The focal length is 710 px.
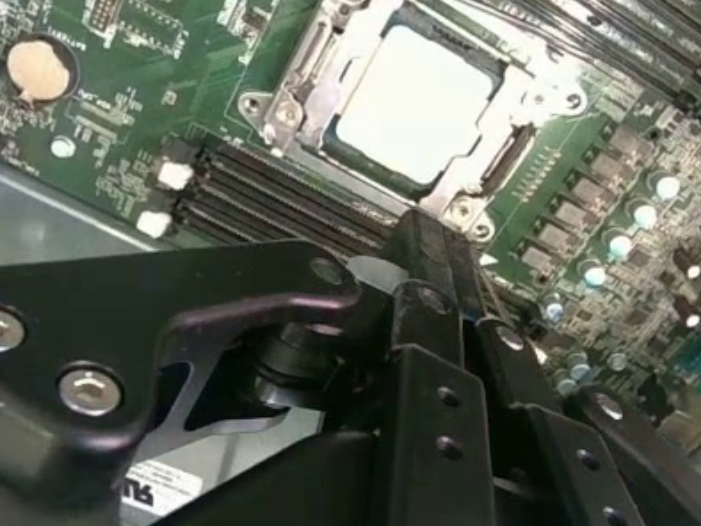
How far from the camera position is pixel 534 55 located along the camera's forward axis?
234 mm

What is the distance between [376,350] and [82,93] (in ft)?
0.599

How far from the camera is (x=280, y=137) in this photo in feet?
0.823

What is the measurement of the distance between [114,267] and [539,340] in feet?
0.681

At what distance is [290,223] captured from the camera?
0.266 metres

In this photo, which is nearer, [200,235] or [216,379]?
[216,379]

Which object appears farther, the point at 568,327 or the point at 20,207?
the point at 568,327

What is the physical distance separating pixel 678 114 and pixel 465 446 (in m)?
0.202

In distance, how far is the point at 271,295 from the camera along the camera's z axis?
0.100 meters

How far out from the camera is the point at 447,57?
0.750 ft

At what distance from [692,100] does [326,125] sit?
12.4cm

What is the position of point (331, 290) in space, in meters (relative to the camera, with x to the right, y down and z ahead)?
(-0.003, 0.004, 0.108)

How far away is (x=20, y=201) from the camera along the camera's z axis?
9.99 inches

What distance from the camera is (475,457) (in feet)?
0.271

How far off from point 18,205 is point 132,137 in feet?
0.151

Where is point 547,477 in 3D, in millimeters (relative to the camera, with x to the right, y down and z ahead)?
(25, 28, 88)

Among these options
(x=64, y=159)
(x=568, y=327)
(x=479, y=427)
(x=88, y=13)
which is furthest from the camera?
(x=568, y=327)

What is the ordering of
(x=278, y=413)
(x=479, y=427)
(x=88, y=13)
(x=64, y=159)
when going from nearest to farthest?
(x=479, y=427) < (x=278, y=413) < (x=88, y=13) < (x=64, y=159)

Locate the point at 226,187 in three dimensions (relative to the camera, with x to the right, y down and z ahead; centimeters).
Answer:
(-4.4, -2.7, 25.8)

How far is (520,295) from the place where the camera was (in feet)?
0.907

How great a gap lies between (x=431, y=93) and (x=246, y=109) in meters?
0.065

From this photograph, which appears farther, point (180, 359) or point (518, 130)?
point (518, 130)

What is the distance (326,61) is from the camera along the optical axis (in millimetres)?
234
